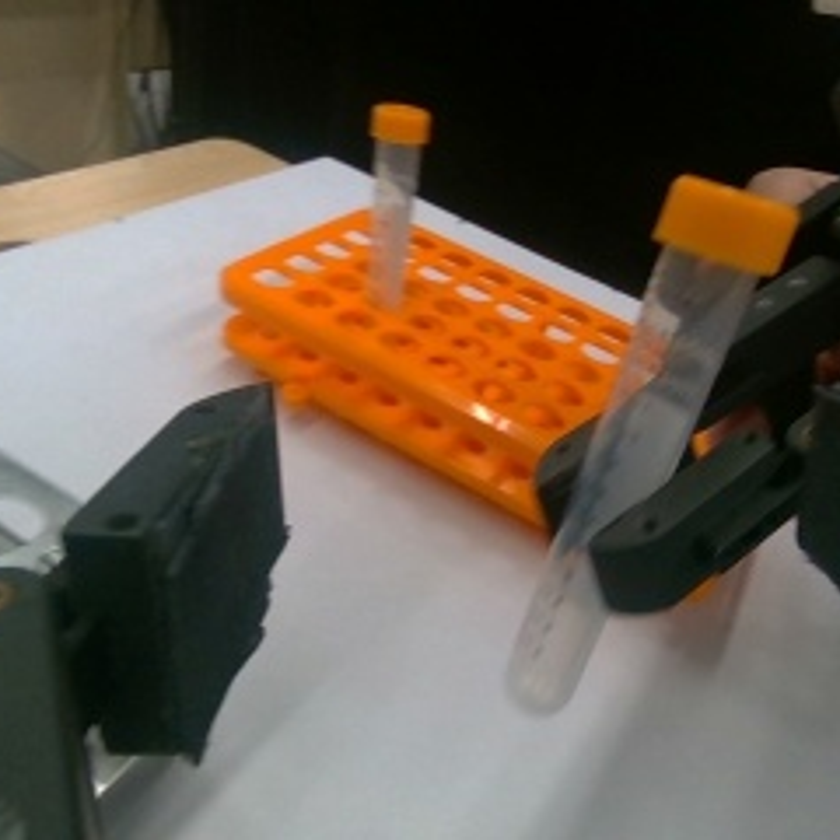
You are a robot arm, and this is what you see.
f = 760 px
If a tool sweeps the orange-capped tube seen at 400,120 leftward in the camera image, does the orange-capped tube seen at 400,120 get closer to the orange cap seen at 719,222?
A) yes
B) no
B)
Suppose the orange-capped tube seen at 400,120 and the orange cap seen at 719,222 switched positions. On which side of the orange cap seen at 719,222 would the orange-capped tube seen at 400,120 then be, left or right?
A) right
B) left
A)
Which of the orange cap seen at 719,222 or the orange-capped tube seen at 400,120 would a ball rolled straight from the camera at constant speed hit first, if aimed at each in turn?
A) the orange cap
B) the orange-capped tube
A)
